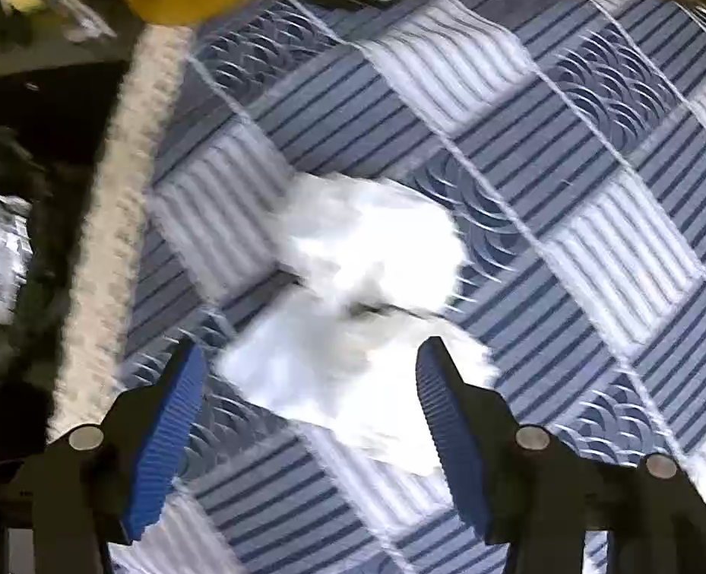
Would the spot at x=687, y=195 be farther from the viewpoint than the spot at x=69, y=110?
No

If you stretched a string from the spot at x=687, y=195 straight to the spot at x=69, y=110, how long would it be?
471mm

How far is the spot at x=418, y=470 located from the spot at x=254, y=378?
90mm

